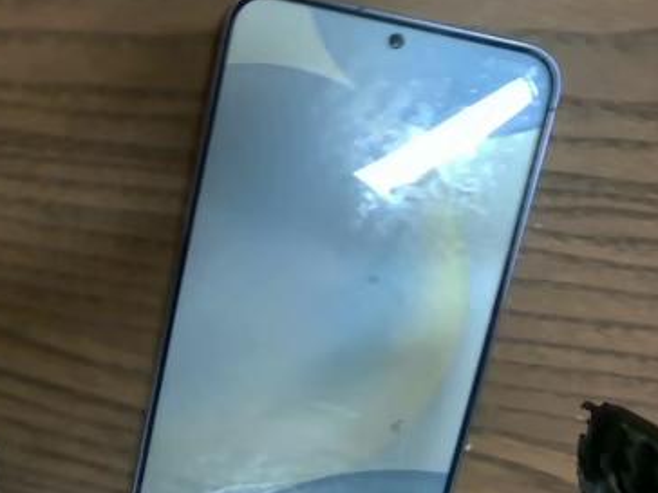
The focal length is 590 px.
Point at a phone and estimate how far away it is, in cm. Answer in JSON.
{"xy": [382, 111], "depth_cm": 13.3}
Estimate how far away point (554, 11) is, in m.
0.137
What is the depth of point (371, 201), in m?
0.136
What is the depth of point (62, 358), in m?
0.148
